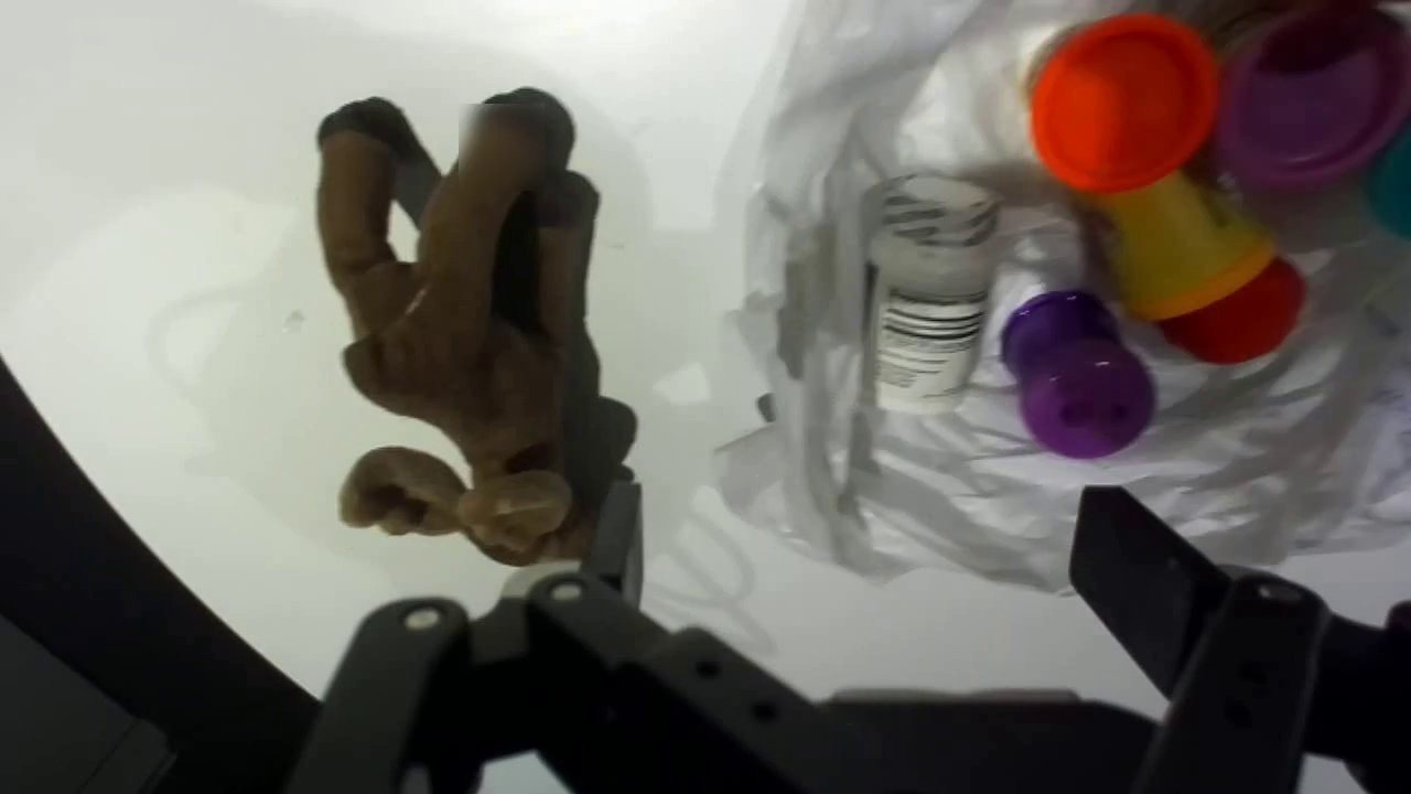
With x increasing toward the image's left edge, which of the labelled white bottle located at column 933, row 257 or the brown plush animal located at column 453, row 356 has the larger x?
The brown plush animal.
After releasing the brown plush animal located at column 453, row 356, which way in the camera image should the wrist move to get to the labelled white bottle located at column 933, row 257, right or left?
Right.
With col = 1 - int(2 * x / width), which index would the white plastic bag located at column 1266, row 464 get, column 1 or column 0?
Column 0.
